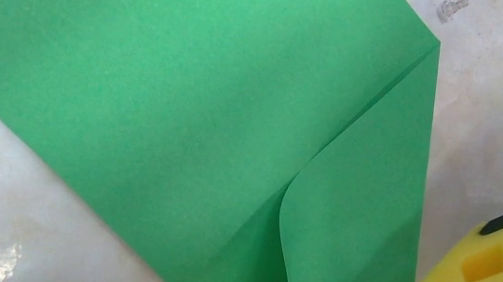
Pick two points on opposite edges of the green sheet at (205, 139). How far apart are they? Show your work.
True span ≈ 10.2 cm
Opposite edges: (22, 139), (428, 139)
Span in the image = 428 - 22 = 406 px
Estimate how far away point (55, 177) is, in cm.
7.2
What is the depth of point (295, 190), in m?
0.09
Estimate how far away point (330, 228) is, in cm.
9.8
